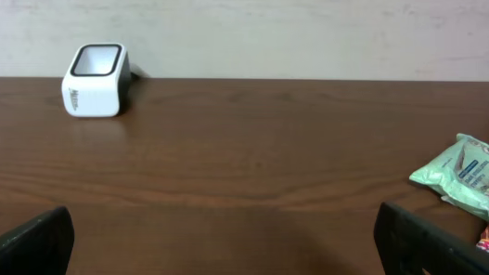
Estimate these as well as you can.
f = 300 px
How far left or right should I steer the arm to line up with the scanner seen at 96,82? I need it in centimeters. No need to be exact. Reply in plain English.
Answer: From here, 19 cm left.
The pale packet seen at 469,174 — left of the gripper or not? Answer yes or no.
Answer: no
How far ahead along the tool axis is the scanner seen at 96,82 from the TCP? I need it in centimeters. No need to be exact. Reply in plain English.
Answer: That'd be 37 cm.
How far must the jaws travel forward to reach the level of the pale packet seen at 469,174? I need it in centimeters. No need to be exact. Reply in plain English.
Answer: 21 cm ahead.
